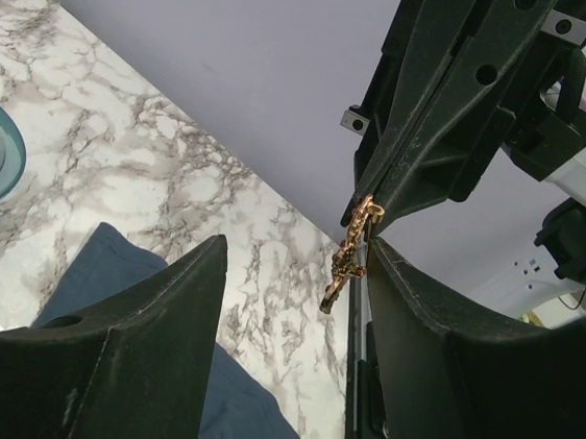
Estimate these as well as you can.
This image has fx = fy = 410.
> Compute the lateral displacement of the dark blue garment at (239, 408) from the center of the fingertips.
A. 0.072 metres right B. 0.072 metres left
B
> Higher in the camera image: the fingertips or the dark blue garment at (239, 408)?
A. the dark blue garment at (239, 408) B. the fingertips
B
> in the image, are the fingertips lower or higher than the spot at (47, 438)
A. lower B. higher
B
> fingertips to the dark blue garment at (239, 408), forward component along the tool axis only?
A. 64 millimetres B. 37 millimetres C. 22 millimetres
C
